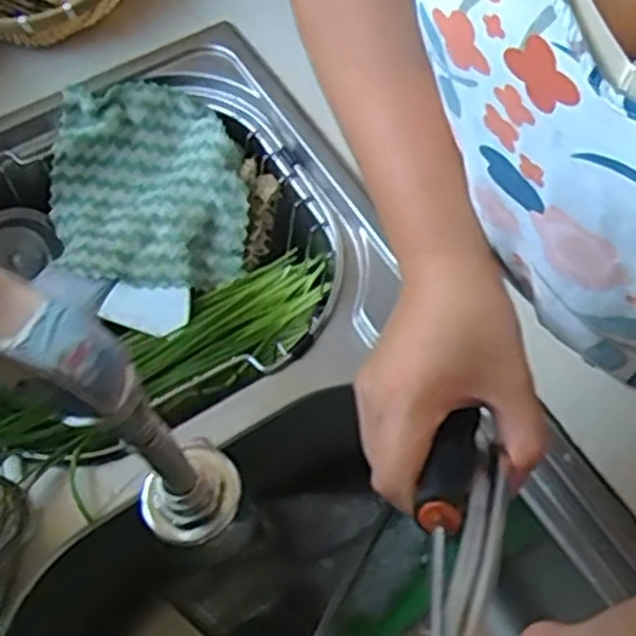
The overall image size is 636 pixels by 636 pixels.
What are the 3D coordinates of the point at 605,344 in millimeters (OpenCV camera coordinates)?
(127, 11, 354)

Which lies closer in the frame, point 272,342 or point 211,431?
point 211,431

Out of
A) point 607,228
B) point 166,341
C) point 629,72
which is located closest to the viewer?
point 629,72

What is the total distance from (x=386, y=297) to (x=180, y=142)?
23.3 cm

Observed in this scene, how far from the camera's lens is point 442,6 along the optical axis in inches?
10.79

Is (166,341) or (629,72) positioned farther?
(166,341)

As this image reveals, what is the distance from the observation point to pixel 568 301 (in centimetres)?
34.1

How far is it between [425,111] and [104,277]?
0.339 m

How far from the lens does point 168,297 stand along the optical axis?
625 millimetres

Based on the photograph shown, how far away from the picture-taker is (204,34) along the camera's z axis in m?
0.661

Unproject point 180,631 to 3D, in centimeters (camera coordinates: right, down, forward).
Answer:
(-10.2, 23.0, 62.6)

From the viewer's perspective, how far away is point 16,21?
1.994 feet

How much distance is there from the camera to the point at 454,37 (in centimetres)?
27.7

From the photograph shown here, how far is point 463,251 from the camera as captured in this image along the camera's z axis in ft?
1.204

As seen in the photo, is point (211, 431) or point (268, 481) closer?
point (211, 431)

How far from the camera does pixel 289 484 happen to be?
2.131 ft

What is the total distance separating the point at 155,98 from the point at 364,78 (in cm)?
32.1

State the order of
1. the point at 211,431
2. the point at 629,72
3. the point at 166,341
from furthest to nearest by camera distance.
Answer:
the point at 166,341 > the point at 211,431 > the point at 629,72

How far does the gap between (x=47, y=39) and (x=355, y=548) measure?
48.2 cm

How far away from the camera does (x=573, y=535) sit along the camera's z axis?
49.4 cm

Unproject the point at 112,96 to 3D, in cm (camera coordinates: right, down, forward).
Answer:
(-16.8, -18.2, 63.9)

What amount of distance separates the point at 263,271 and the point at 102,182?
0.153 m

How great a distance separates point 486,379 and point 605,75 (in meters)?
0.151
